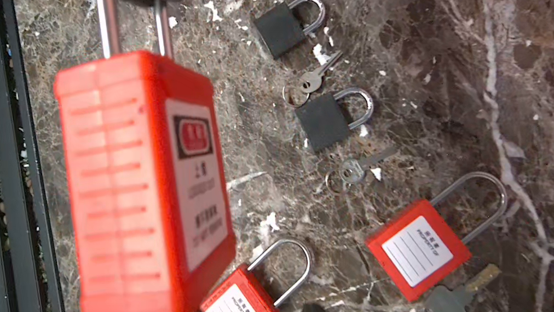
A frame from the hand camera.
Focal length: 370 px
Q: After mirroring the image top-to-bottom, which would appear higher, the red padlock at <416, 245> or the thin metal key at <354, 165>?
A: The red padlock.
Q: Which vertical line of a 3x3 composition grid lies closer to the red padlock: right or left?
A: Right.
